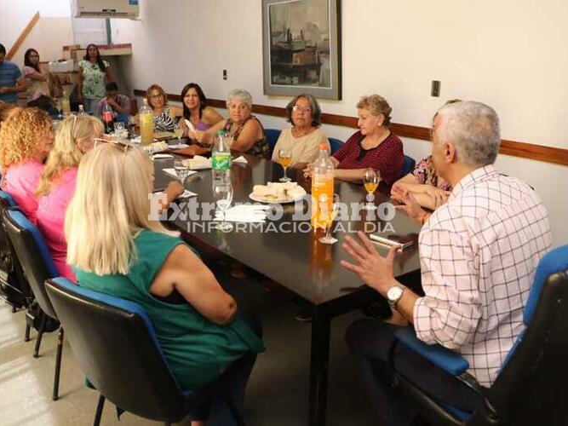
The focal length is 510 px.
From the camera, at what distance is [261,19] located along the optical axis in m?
4.73

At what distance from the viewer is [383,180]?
9.62ft

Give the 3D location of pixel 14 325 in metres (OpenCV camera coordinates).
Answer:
(-1.50, 0.63, 2.80)

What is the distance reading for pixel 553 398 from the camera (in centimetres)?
127

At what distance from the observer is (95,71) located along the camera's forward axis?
22.2ft

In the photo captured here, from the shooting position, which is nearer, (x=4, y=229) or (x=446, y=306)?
(x=446, y=306)

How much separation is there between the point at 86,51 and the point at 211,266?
18.3 ft

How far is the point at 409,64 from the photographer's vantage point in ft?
11.4

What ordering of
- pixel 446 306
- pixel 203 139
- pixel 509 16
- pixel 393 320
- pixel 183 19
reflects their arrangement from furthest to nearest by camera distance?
pixel 183 19, pixel 203 139, pixel 509 16, pixel 393 320, pixel 446 306

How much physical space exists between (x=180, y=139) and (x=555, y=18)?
2.56 metres

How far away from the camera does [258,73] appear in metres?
4.93

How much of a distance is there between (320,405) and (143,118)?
290 cm

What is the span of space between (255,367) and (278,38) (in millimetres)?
3137

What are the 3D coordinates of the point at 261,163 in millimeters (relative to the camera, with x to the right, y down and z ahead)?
(-136, -306, 3123)

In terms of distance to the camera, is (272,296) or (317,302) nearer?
(317,302)

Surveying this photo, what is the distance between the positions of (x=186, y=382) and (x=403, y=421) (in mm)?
714

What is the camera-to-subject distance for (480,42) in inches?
119

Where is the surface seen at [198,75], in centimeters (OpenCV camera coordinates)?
(-99, -159, 586)

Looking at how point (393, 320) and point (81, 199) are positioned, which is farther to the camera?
point (393, 320)

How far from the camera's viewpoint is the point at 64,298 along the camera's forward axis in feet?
4.17

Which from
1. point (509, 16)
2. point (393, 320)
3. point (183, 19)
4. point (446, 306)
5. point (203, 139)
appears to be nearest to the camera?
point (446, 306)

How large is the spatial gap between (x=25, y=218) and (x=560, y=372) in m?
1.78

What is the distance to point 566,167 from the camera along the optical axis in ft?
9.09
